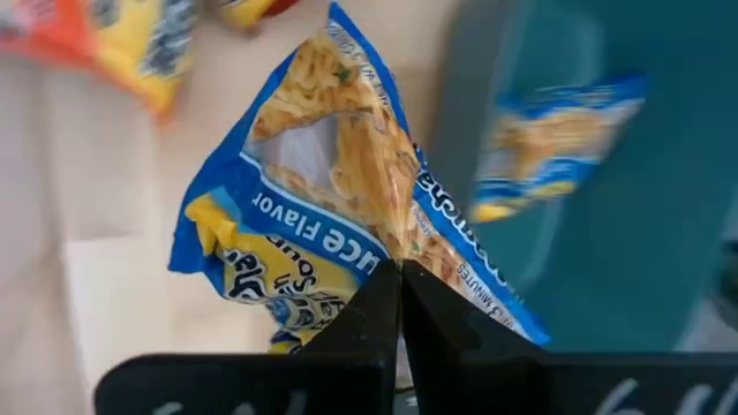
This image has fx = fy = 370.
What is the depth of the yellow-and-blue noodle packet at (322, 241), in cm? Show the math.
Real size ≈ 7.6 cm
Endpoints: (226, 298), (432, 176)
Size in pixels = √((432 - 226)² + (298 - 176)²) = 239 px
Depth = focal length · real size / size in pixels = 370 · 7.6 / 239 = 11.8 cm
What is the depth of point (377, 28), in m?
0.241
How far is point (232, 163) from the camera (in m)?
0.118
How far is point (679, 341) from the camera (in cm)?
25.8
